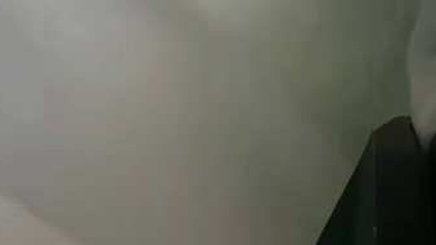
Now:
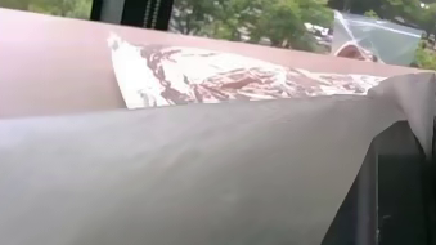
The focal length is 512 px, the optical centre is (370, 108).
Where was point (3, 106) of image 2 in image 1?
out of view
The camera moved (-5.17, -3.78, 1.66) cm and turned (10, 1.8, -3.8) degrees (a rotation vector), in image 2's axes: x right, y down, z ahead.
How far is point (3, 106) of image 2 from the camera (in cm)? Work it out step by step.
In image 1: out of view, so can't triangulate
Depth by eye ≈ 31.5 cm
